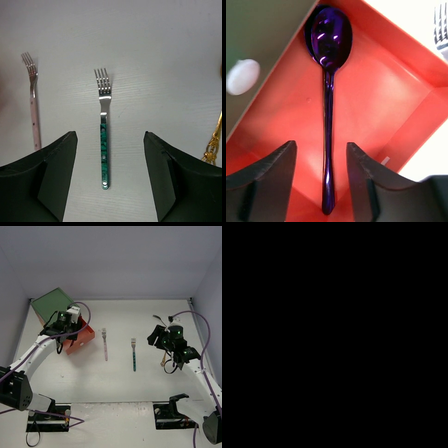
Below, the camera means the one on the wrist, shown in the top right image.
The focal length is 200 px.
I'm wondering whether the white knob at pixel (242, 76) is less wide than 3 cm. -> Yes
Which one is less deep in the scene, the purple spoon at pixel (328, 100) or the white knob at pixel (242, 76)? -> white knob
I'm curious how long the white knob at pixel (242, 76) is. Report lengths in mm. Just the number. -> 22
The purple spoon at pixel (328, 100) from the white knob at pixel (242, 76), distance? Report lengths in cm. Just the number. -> 11
